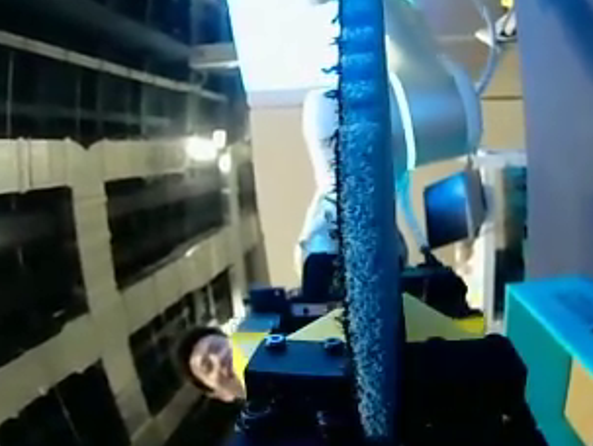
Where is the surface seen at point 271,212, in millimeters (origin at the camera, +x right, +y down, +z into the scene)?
(-158, -64, 2577)

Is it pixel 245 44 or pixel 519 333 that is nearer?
pixel 519 333

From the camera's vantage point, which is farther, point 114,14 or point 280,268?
point 114,14

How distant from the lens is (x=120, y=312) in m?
4.471

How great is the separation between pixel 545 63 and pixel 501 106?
1.557 meters

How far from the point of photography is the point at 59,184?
12.172 ft

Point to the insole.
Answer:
(361, 188)

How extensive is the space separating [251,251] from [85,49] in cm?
386.4

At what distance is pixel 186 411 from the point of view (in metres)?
5.340

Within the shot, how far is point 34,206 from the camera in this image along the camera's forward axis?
3451 mm

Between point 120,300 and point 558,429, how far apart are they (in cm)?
467.8

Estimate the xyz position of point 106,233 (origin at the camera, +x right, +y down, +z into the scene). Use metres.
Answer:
(-2.132, 0.207, 4.313)

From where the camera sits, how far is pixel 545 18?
24.75 inches

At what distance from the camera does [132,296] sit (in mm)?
4667

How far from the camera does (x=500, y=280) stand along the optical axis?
166.8cm

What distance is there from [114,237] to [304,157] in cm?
299.2

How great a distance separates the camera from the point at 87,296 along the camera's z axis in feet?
13.268

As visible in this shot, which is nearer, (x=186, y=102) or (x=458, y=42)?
(x=458, y=42)
